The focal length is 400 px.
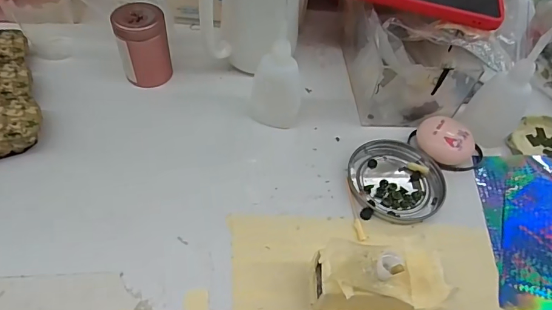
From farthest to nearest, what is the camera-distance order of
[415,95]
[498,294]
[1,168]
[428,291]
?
[415,95] → [1,168] → [498,294] → [428,291]

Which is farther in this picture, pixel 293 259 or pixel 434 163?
pixel 434 163

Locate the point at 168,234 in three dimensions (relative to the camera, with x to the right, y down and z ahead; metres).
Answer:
(-0.079, 0.058, 0.289)

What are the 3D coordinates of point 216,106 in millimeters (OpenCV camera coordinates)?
(-56, -45, 373)

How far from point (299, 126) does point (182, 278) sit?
0.169 metres

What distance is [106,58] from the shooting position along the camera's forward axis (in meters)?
0.408

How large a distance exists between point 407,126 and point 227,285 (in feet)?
0.735

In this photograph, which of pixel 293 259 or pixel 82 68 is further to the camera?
pixel 82 68

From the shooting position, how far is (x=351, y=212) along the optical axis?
0.312m

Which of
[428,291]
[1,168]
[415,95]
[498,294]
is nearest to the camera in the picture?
[428,291]

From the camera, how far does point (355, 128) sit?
36.8 centimetres

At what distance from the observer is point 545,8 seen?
459 millimetres

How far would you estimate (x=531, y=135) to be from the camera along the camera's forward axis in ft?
1.251

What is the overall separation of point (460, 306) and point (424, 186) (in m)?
0.099

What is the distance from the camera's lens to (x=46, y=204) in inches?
11.75

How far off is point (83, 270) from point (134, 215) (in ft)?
0.164

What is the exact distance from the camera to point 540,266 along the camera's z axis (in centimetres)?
28.9

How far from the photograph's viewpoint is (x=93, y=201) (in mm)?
303

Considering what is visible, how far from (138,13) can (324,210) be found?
0.764 feet

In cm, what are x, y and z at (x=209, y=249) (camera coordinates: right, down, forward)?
(-4.8, 6.7, 28.3)

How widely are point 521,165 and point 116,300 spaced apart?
346mm

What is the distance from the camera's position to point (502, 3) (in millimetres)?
376

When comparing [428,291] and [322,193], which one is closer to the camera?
[428,291]
